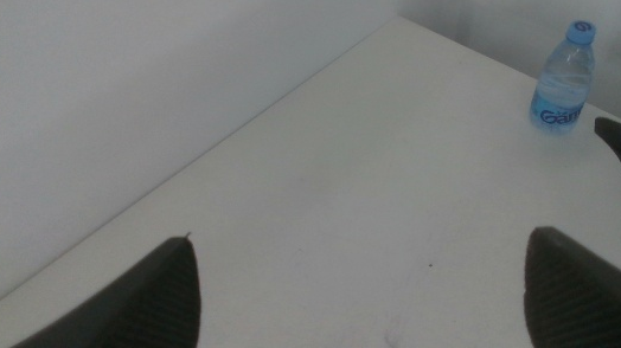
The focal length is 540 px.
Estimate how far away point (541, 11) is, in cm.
92.7
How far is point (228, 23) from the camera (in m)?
0.667
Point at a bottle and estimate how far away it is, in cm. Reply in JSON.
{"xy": [562, 78], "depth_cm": 67.1}
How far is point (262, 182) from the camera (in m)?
0.722
